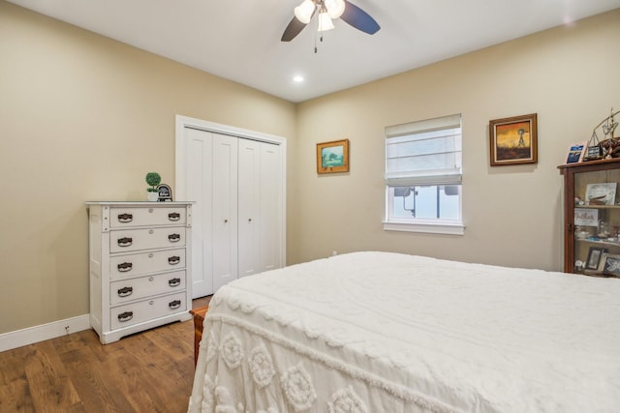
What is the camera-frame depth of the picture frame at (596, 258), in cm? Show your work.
Edges: (598, 247), (592, 269)
Actual size across the line of sight ≈ 16.9 cm
Size in the image = √((598 - 592)² + (269 - 247)²) = 23 px
Focal length ≈ 300 px
Distance from the camera = focal length · actual size / size in the image = 300 · 16.9 / 23 = 220.4 cm
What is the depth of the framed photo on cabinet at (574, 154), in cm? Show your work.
Edges: (585, 142), (566, 163)
Actual size across the line of sight ≈ 22.3 cm
Size in the image = √((585 - 566)² + (163 - 142)²) = 28 px
Distance from the camera = focal length · actual size / size in the image = 300 · 22.3 / 28 = 238.9 cm
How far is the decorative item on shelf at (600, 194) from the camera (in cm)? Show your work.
Edges: (585, 192), (616, 192)
Actual size across the line of sight ≈ 22.6 cm
Size in the image = 616 - 585 = 31 px
Distance from the camera = focal length · actual size / size in the image = 300 · 22.6 / 31 = 218.7 cm
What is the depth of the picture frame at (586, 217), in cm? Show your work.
Edges: (574, 217), (598, 217)
Actual size across the line of sight ≈ 17.9 cm
Size in the image = 598 - 574 = 24 px
Distance from the camera = focal length · actual size / size in the image = 300 · 17.9 / 24 = 223.8 cm
